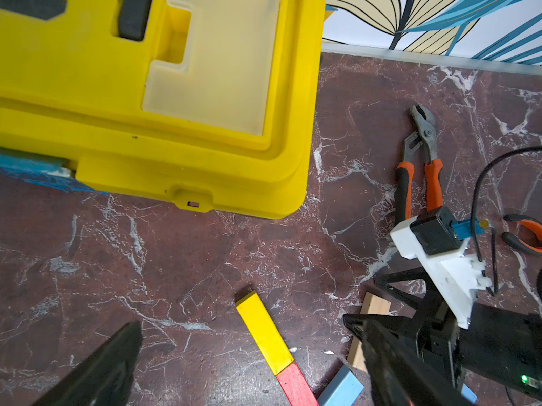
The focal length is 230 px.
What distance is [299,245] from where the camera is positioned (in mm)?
318

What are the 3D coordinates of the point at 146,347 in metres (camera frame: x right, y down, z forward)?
(-0.149, 0.161, 0.258)

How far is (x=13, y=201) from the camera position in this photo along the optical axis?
239mm

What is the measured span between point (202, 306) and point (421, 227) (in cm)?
25.0

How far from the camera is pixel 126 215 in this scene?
0.268 meters

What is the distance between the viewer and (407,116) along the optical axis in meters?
0.383

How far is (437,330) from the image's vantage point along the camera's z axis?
212mm

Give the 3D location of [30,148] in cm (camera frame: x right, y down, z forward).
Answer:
(-13.6, -2.9, 11.6)

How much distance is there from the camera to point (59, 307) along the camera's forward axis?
240mm

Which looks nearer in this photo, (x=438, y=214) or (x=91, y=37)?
(x=91, y=37)

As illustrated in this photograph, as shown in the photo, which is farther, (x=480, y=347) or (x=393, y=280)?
(x=393, y=280)

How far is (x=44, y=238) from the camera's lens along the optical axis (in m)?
0.243

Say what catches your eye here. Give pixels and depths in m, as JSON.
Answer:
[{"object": "yellow bar", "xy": [264, 331], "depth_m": 0.279}]

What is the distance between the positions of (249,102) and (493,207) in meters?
0.463

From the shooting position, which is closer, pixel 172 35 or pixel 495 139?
pixel 172 35

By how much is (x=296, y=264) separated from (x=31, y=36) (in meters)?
0.305

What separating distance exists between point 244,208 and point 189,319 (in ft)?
0.652

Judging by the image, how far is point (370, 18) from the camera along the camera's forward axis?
351 millimetres
